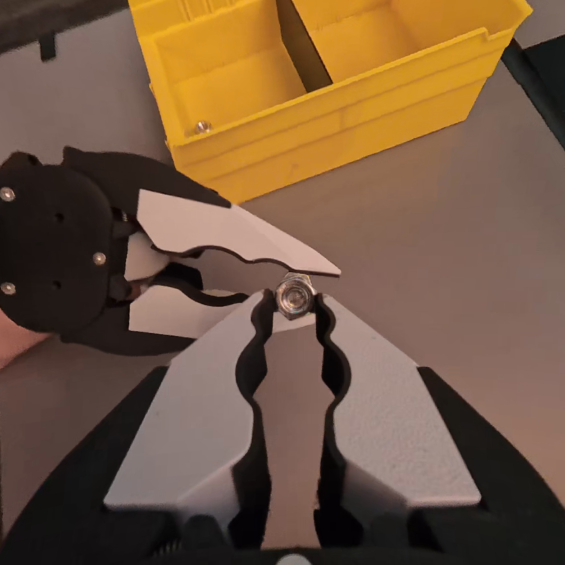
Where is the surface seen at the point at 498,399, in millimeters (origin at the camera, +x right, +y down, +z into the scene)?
(171, 93, 268)

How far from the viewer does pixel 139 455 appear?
69mm

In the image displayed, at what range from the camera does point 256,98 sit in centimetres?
42.9

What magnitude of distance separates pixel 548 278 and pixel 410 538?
0.321 metres

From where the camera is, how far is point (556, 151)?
1.139ft

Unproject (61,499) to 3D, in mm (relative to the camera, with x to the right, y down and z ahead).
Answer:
(-39, 39, 62)

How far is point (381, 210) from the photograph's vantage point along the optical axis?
35.3 cm

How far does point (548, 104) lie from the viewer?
0.369 meters

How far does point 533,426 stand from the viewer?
0.256 metres

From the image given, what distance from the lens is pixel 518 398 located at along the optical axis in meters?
0.266

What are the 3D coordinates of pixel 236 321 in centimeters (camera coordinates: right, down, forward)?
(-1.4, 1.3, 11.2)

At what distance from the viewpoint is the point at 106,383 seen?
1.073 ft

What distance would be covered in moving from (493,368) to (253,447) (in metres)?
0.275

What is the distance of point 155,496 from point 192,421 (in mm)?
17

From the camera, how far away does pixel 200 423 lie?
7.6 centimetres

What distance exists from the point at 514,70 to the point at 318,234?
0.882ft
